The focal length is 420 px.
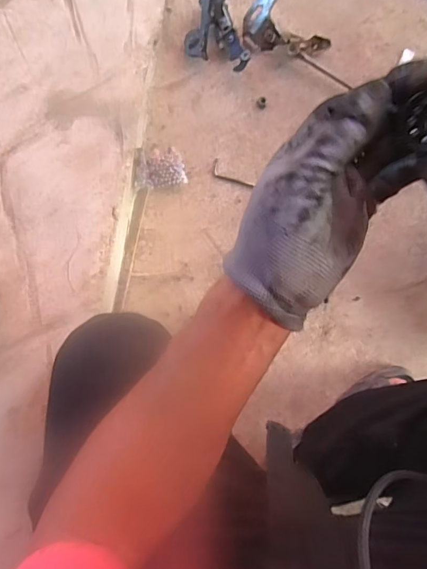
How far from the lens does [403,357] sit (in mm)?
755

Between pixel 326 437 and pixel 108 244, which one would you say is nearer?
pixel 108 244

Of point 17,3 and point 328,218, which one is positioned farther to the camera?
point 17,3

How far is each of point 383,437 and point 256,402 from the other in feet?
0.759

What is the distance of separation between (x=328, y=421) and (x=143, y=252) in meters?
0.388

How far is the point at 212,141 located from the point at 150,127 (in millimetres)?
103

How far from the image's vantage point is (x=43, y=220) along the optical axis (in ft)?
1.749

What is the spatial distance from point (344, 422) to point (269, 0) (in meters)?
0.661

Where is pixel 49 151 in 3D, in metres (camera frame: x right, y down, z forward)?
(-0.216, -0.175, 0.558)

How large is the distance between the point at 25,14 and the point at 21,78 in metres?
0.114

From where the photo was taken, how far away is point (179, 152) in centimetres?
68.7

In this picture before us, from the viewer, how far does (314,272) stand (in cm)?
25.4

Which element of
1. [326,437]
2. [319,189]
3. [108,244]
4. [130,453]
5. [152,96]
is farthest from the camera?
[152,96]

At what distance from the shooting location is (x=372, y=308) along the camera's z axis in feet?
2.428

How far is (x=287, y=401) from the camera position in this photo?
71.2 cm

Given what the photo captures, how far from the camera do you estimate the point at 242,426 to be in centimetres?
69.8

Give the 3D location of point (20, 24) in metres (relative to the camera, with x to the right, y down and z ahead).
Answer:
(-0.278, -0.375, 0.610)

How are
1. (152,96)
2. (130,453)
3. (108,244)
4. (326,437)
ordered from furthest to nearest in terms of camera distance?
(152,96), (326,437), (108,244), (130,453)

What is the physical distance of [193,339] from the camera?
0.279 meters

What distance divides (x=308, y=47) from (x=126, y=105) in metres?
0.337

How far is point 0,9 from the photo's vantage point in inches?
24.05

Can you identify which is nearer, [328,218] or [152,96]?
[328,218]

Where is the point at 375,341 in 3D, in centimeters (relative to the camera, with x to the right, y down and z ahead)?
(28.1, 9.9, 73.4)
